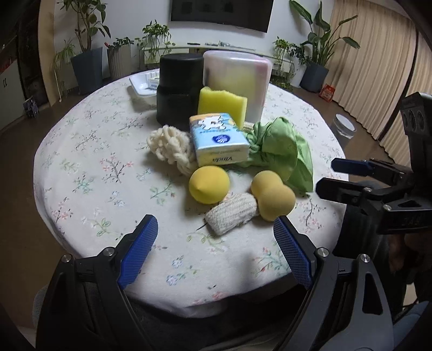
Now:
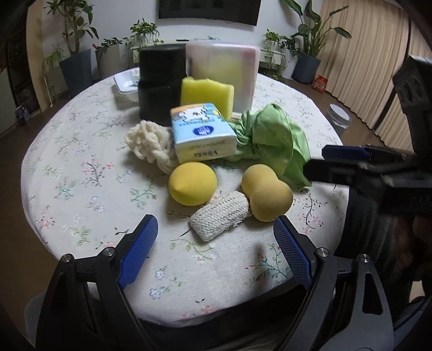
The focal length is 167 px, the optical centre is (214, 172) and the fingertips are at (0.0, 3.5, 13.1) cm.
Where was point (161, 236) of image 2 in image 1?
[178, 230]
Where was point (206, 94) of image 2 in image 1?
[223, 104]
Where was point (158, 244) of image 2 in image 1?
[176, 236]
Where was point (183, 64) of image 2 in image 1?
[200, 74]
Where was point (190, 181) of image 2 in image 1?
[208, 182]
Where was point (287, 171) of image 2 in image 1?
[291, 177]
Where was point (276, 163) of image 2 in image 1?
[282, 170]
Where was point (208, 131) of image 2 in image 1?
[225, 139]
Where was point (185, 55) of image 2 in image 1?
[203, 66]
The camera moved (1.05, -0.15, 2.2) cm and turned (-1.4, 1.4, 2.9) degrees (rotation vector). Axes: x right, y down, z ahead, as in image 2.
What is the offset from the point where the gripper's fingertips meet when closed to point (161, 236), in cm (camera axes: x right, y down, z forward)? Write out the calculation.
In image 1: (178, 230)
Lens distortion: too large to triangulate
Estimated depth ≈ 13.0 cm
Right of the camera ≈ -4.6 cm
Down from the camera ≈ 5.5 cm
From the fingertips = (right, down, depth) − fingertips = (-4.6, 5.5, 13.0) − (0.0, 3.5, 13.1) = (-4.6, 2.0, -0.1) cm
If I closed now, would that point be between the fingertips? no
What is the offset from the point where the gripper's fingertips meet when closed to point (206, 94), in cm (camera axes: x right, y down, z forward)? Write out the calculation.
In image 1: (223, 104)
Lens distortion: small
Corrected for the turn = (223, 104) rotated by (1.4, -1.4, -2.9) degrees = (215, 99)
Parallax in x = 215 − 206 = 9 px, too small to triangulate
Estimated depth ≈ 18.8 cm
Right of the camera ≈ -1.0 cm
Down from the camera ≈ -9.6 cm
From the fingertips = (right, down, depth) − fingertips = (-1.0, -9.6, 18.8) − (0.0, 3.5, 13.1) = (-1.0, -13.1, 5.7) cm
If I closed now, would that point be between the fingertips? no
